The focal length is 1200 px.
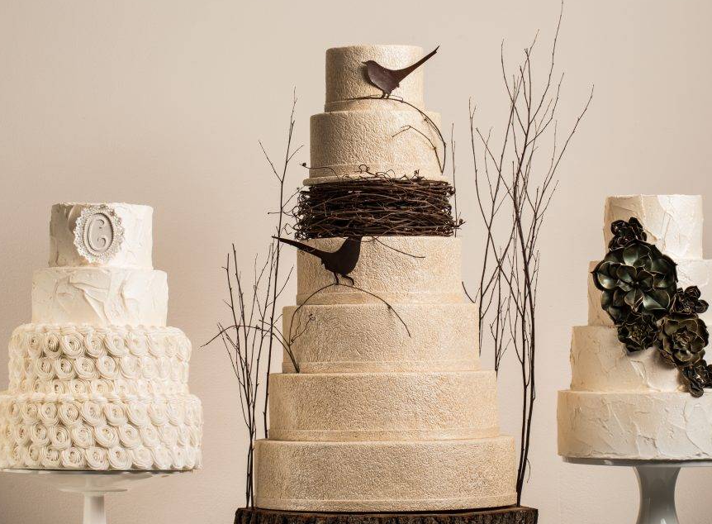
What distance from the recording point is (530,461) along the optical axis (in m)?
3.26

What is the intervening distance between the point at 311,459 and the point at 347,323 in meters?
0.30

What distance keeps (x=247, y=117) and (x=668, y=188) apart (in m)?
1.19

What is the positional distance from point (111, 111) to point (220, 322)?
0.64 m

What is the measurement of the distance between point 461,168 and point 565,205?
0.31 m

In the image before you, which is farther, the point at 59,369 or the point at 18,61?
the point at 18,61

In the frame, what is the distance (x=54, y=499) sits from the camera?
10.4 feet

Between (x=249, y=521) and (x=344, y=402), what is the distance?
0.34 metres

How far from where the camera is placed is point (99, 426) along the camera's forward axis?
247 cm

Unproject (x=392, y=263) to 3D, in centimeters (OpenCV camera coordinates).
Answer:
(8, 0, 260)

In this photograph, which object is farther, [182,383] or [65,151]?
[65,151]

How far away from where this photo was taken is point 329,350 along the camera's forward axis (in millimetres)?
2588

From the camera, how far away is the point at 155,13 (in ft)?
10.8

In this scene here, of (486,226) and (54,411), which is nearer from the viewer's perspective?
(54,411)

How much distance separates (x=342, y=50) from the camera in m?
2.69

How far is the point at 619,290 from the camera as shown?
263 centimetres

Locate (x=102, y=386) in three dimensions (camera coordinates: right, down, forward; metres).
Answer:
(-0.53, 0.26, 2.51)

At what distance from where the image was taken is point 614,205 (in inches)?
106

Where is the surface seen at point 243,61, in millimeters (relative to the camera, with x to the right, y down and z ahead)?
(-310, -550, 3306)

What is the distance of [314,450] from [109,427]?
1.39 ft

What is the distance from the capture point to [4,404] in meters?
2.54
